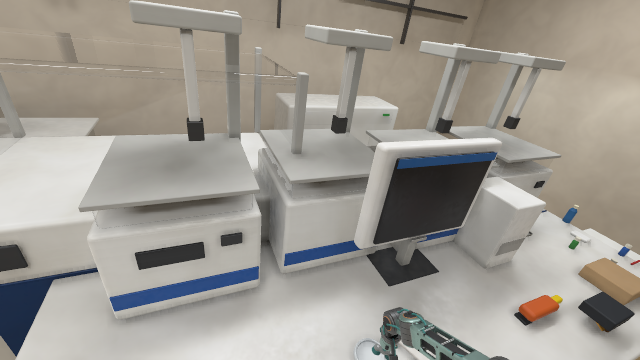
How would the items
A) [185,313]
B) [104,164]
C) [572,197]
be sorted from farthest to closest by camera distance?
[572,197] > [185,313] > [104,164]

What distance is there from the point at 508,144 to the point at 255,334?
6.435ft

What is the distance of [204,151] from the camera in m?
1.244

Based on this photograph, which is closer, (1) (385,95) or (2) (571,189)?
(2) (571,189)

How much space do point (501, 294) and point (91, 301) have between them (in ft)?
6.194

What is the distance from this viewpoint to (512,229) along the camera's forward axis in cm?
145.8

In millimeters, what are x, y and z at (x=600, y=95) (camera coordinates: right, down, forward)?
(3141, -946, 3107)

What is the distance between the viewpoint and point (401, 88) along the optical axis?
4428 millimetres

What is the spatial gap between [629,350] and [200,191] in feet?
6.415

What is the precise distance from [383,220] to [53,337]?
130.6cm

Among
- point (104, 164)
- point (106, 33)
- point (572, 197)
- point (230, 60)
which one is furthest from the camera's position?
point (572, 197)

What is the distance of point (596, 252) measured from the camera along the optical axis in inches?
72.82

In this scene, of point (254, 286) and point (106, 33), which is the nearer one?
point (254, 286)

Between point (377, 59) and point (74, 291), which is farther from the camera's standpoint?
point (377, 59)

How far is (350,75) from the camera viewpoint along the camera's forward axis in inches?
50.42

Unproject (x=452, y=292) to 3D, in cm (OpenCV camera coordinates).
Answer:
(66.8, 56.7, 139.9)

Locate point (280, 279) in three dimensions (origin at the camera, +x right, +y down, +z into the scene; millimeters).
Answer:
(-190, 479, 1337)

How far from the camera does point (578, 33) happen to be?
10.609ft

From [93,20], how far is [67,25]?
0.735 feet

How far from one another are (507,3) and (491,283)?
4.262 m

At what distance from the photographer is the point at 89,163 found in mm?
1485

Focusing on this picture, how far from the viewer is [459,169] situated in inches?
48.48

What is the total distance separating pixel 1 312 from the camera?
46.10 inches
